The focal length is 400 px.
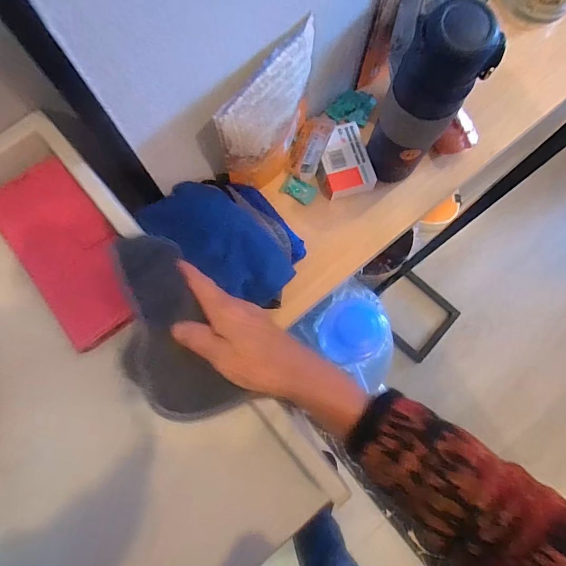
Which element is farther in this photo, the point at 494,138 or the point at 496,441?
the point at 496,441

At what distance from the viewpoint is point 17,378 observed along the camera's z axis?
1.081 feet

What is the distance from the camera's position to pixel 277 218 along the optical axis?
0.480 m

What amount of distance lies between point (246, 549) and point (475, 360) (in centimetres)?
92.3

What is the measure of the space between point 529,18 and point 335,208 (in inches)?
15.39

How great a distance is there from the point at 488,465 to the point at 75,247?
0.346 m

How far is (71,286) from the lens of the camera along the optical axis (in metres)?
0.333

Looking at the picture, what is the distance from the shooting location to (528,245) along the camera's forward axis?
3.424ft

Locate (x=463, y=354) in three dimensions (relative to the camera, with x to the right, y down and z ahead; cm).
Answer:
(48.3, 19.1, 106.7)

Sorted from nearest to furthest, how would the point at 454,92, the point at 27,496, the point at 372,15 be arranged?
the point at 27,496, the point at 454,92, the point at 372,15

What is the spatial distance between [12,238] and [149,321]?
0.493 feet

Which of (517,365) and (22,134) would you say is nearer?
(22,134)

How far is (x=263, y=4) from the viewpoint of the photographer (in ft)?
1.073

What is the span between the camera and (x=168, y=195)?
43.4 cm

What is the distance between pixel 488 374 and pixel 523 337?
0.437 ft

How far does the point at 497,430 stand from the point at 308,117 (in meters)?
0.943

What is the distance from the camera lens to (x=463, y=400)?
104.6cm

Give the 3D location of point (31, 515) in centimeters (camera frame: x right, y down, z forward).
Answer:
(-19.9, 18.4, 31.6)

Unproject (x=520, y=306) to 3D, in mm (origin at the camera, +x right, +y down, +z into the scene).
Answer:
(632, 64, 1061)

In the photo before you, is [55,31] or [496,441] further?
[496,441]

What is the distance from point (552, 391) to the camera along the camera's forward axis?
40.33 inches

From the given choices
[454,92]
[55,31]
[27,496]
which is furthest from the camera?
[454,92]

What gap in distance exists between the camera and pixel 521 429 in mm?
1019
